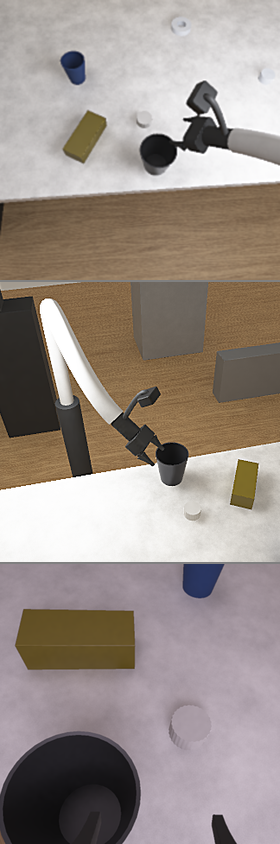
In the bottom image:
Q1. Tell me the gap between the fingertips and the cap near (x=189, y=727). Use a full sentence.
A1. The Euclidean distance from the gripper fingertips to the cap near (x=189, y=727) is 6.1 inches.

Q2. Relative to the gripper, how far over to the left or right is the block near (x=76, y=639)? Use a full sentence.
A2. Centering the tool tip on the block near (x=76, y=639) calls for a sideways translation of 3.7 inches to the left.

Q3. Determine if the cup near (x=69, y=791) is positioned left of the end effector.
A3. yes

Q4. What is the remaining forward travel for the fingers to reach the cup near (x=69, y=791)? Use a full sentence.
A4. The fingertips would come level with the cup near (x=69, y=791) after a forward move of 3.9 inches.

